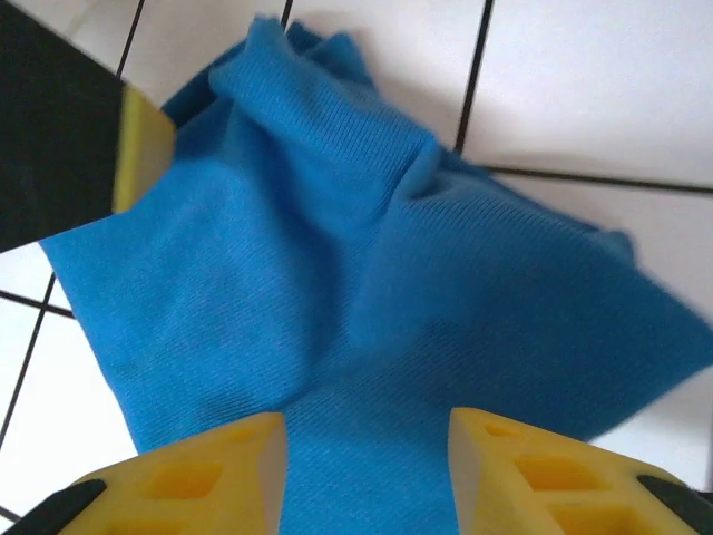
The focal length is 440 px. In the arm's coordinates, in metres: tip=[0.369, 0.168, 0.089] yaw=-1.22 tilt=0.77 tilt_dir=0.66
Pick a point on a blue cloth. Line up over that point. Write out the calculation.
Blue cloth: at (320, 268)
Spot straight below the gripper: (402, 421)
Offset right in the picture: about -0.032 m
Offset up in the picture: about 0.053 m
Picture right, in the arm's axes = (cos(yaw), sin(yaw)) = (cos(-1.22), sin(-1.22)) = (0.344, -0.939)
Picture up, in the arm's axes = (-sin(yaw), cos(yaw)) = (0.939, 0.344)
Move = offset right * picture right + offset up * picture up = -0.032 * (0.344, -0.939) + 0.053 * (0.939, 0.344) = (0.039, 0.048) m
Target = tip + move = (0.369, 0.168) + (0.039, 0.048) = (0.408, 0.216) m
Distance to move = sqrt(0.039^2 + 0.048^2) = 0.062 m
Lined up before the move (within 0.02 m)? 0.062 >= 0.02, so no
